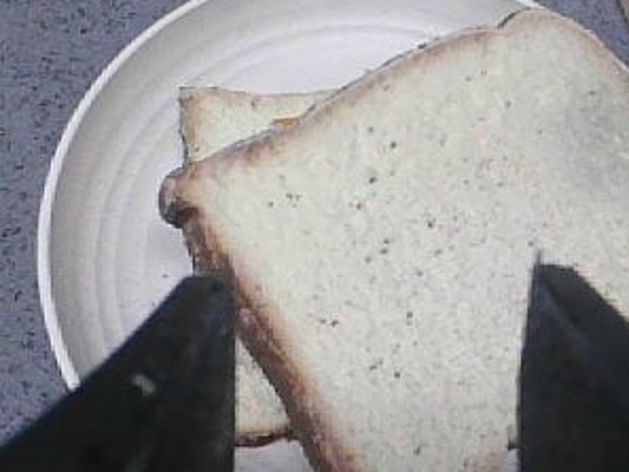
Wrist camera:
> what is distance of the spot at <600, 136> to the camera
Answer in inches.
11.5
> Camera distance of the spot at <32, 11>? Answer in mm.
351
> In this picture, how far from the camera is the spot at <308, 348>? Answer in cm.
25.9
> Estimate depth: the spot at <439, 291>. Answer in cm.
27.1
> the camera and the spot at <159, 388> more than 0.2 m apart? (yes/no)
No.
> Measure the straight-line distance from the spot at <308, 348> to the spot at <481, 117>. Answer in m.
0.080
